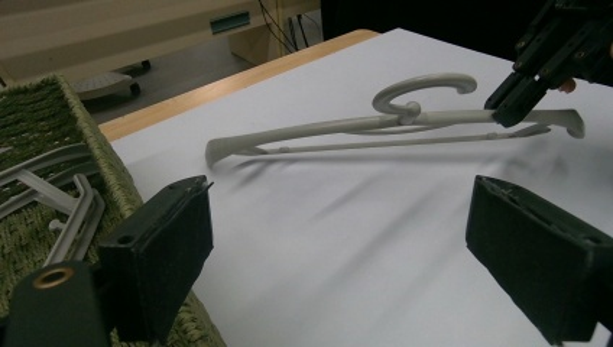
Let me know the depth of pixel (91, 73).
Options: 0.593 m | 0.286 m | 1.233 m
1.233 m
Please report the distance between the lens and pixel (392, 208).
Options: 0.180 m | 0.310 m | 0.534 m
0.310 m
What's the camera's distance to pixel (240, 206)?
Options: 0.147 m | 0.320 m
0.320 m
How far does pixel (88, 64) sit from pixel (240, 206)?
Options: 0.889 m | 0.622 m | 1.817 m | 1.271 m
1.271 m
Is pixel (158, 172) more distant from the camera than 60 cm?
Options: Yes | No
No
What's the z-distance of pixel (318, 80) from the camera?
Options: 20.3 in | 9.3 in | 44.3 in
20.3 in
